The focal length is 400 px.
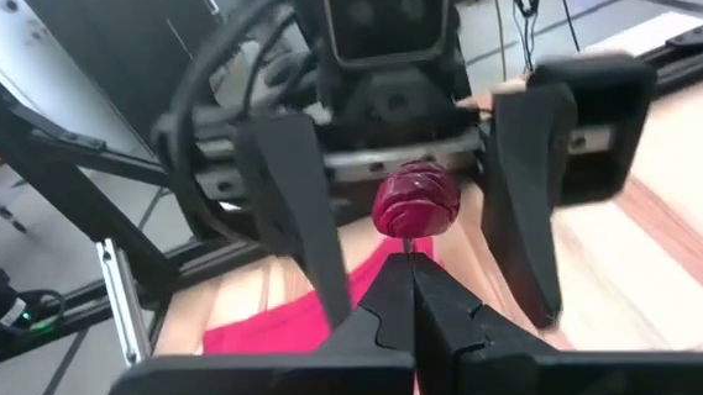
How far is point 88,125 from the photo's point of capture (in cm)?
338.5

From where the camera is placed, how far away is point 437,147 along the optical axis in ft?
0.512

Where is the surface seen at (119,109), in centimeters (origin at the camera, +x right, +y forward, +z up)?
(-197.2, 348.7, 75.1)

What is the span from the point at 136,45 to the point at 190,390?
162.33 inches

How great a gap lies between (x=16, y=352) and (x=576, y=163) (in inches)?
27.05

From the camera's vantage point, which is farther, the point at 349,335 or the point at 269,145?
the point at 269,145

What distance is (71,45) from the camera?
3.194 m

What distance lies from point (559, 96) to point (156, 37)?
162.24 inches

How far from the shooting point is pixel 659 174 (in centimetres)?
35.0

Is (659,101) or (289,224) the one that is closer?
(289,224)

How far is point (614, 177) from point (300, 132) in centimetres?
12.7

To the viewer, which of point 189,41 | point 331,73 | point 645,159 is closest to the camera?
point 331,73

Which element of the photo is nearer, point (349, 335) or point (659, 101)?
point (349, 335)

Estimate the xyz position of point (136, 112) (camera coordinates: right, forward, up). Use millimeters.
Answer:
(-1869, 3569, 737)

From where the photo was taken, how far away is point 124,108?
348.7 centimetres

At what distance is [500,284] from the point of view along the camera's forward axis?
333 millimetres

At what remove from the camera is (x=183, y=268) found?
514mm

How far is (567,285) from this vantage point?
12.09 inches

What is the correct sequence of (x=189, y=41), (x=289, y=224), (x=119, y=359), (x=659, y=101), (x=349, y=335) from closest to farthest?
(x=349, y=335), (x=289, y=224), (x=659, y=101), (x=119, y=359), (x=189, y=41)

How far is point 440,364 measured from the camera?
0.236ft

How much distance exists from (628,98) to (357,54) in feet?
0.329

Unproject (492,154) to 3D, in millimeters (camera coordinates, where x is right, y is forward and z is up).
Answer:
(47, 131, 14)

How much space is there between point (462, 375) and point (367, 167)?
0.347ft
